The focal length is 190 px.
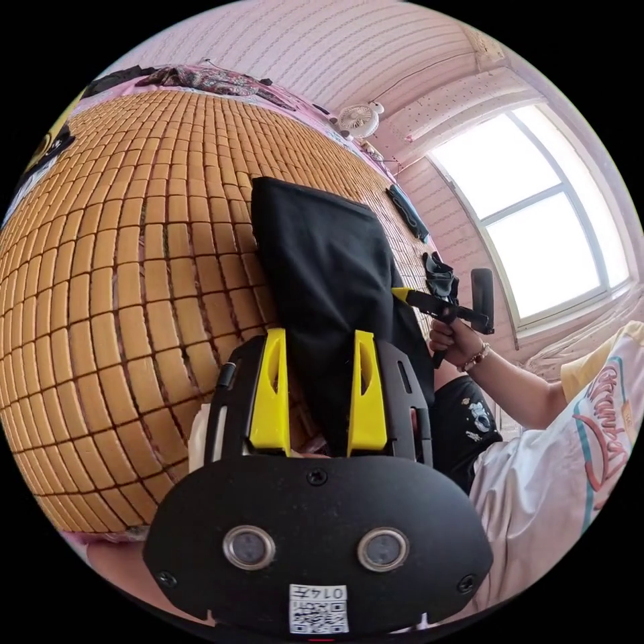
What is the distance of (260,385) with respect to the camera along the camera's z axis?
0.080 metres

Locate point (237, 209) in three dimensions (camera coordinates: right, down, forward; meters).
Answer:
(-0.103, -0.141, 0.184)

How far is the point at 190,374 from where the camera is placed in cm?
11.8

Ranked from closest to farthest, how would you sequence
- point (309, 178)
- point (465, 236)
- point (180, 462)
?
1. point (180, 462)
2. point (309, 178)
3. point (465, 236)

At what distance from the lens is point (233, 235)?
0.565 feet

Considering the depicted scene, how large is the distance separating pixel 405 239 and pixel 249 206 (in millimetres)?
555

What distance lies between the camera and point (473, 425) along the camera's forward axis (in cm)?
26.4

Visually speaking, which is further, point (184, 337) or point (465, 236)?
point (465, 236)

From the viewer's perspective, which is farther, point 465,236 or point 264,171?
point 465,236

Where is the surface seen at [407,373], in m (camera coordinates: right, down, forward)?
(0.042, 0.023, 0.089)

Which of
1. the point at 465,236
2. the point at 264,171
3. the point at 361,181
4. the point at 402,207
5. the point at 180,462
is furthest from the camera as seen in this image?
the point at 465,236

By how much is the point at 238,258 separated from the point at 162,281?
0.254ft

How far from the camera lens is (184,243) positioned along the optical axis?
0.136 meters

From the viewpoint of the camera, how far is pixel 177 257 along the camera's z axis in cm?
13.0

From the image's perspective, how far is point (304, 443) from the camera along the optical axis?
159 millimetres

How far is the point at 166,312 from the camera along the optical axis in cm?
11.6

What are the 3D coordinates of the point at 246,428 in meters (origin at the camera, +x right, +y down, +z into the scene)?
(-0.030, 0.038, 0.062)

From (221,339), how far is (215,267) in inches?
2.71

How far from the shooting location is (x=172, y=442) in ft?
0.302

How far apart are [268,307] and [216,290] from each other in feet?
0.171

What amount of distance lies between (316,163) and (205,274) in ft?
1.433

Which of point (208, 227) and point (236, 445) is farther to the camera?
point (208, 227)

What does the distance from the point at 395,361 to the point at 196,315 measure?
0.149 m
